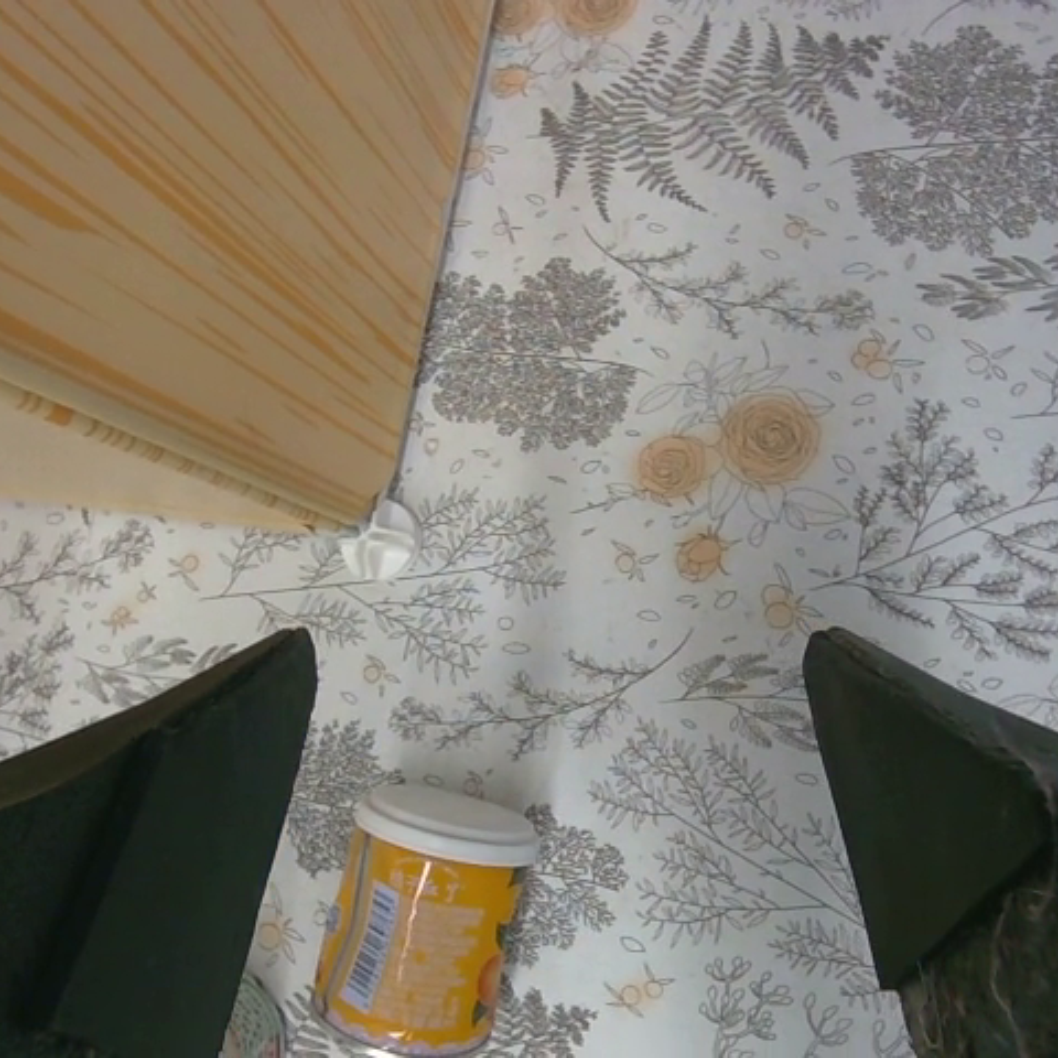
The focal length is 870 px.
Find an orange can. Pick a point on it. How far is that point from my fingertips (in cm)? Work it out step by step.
Where the fingertips would meet: at (561, 646), depth: about 14.9 cm
Orange can: at (424, 915), depth: about 27.6 cm
Ahead = object depth - fingertip depth = 27.6 - 14.9 = 12.7 cm
Right of the fingertips: about -4.5 cm
Down from the fingertips: about 10.3 cm
Distance = sqrt(ahead^2 + right^2 + down^2) = sqrt(12.7^2 + (-4.5)^2 + 10.3^2) = 17.0 cm
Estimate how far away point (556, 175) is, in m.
0.398
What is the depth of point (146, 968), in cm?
9.3
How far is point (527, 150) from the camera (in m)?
0.404
